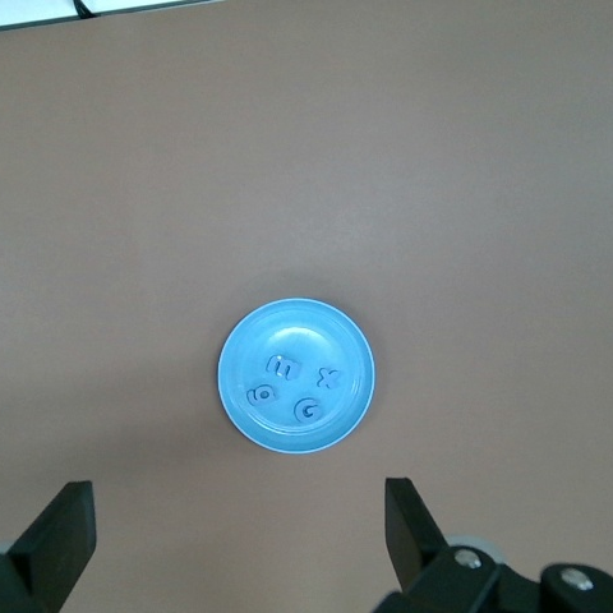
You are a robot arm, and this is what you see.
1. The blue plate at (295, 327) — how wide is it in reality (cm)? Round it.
Looks like 20 cm.
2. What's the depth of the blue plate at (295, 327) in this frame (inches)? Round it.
About 25 in from the camera.
